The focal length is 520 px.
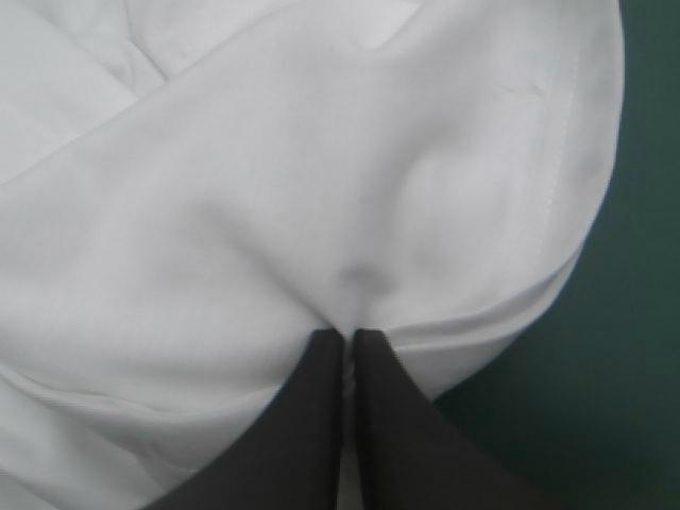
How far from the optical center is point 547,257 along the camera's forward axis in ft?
0.451

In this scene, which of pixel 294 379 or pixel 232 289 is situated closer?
pixel 294 379

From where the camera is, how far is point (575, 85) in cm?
15.1

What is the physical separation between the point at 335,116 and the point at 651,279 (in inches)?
3.72

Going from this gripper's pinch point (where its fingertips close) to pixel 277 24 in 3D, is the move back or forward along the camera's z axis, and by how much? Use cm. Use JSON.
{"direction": "forward", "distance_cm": 3.0}

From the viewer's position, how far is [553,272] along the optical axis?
0.446 ft

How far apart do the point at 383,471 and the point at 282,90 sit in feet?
0.354

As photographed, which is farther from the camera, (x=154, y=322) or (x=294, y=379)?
(x=154, y=322)

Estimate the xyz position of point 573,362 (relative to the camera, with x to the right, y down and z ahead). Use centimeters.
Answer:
(6.2, 3.5, 14.0)

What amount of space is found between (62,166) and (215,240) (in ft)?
0.154

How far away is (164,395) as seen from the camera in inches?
5.05

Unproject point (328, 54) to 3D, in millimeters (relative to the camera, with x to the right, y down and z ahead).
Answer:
(-3, -50, 149)

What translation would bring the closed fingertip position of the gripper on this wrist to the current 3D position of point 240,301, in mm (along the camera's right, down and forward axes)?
(-26, -14, 11)

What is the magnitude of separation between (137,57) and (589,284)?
0.489ft

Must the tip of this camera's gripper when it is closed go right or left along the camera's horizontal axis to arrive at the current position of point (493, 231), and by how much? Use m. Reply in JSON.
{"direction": "right", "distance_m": 0.039}

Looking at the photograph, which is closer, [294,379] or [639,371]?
[294,379]

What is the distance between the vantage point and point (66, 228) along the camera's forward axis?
14.0 cm

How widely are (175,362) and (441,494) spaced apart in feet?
0.274

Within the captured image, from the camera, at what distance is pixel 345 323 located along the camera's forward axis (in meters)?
0.131

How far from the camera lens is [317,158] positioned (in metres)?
0.141

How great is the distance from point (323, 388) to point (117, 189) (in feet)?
0.282

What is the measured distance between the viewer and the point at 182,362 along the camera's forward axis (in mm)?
127

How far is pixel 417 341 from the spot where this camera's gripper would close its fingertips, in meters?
0.020

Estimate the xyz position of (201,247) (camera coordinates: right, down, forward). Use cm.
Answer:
(-3.6, 0.4, 13.7)

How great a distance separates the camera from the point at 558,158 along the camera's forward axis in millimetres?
145
